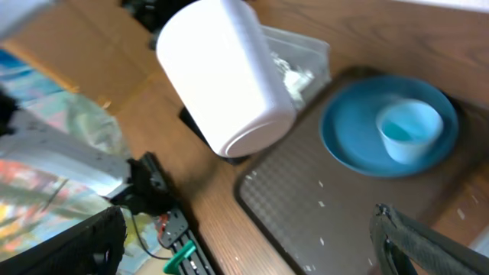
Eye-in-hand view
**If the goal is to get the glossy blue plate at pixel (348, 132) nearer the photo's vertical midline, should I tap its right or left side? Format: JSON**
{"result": "right"}

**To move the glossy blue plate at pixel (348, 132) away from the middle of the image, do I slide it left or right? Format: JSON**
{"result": "right"}

